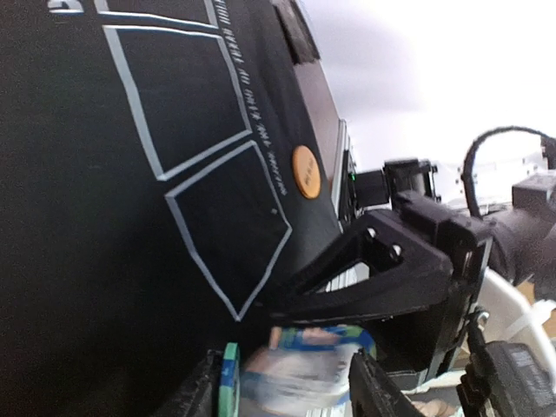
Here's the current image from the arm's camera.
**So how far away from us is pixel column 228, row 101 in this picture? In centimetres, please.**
The z-distance from the camera to pixel column 228, row 101 is 16.8 cm.

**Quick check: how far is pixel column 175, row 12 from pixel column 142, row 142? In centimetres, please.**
The distance of pixel column 175, row 12 from pixel column 142, row 142 is about 8.6 cm.

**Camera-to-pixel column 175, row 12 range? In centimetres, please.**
The estimated depth of pixel column 175, row 12 from the camera is 12.5 cm.

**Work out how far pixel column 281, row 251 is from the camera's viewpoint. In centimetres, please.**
The image puts pixel column 281, row 251 at a depth of 20.4 cm.

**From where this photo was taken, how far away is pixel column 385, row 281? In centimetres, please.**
The estimated depth of pixel column 385, row 281 from the camera is 11.1 cm.

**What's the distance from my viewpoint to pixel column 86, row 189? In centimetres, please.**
Relative to the camera, pixel column 86, row 189 sits at a depth of 7.7 cm.

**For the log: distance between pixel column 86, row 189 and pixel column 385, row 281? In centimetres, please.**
A string stretched from pixel column 86, row 189 to pixel column 385, row 281 would measure 11.4 cm.

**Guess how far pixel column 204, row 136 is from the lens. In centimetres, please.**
From the lens, pixel column 204, row 136 is about 14.2 cm away.

